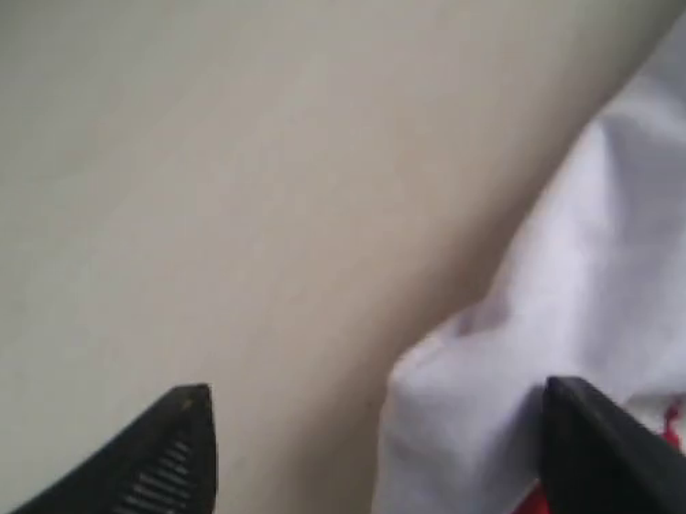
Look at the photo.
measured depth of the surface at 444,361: 13.5 centimetres
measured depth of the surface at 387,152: 16.8 centimetres
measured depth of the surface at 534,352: 13.1 centimetres
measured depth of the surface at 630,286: 13.3 centimetres
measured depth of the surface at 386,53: 16.6 centimetres
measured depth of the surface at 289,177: 17.4 centimetres
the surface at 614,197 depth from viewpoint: 13.9 centimetres
